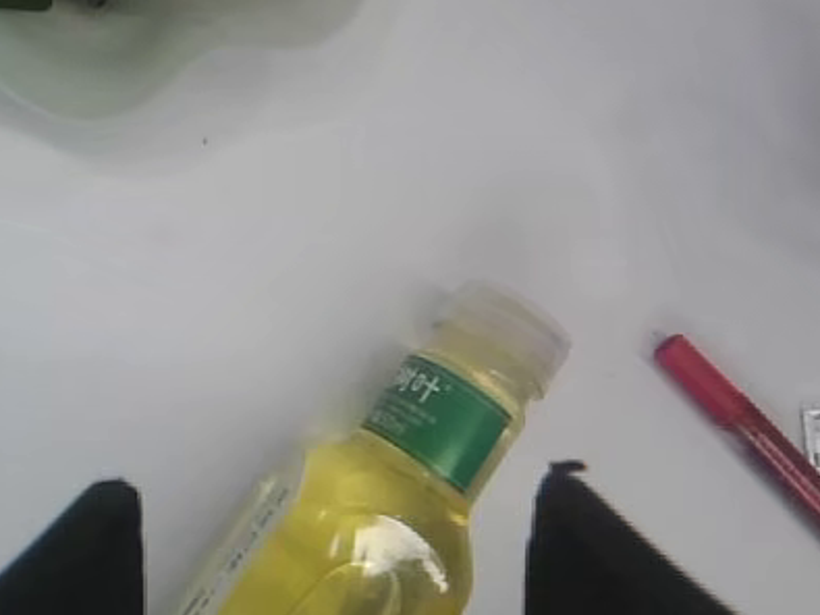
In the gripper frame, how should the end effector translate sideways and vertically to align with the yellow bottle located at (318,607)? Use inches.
left 0.1 and down 4.3
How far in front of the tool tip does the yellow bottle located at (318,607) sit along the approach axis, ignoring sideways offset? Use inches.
5.0
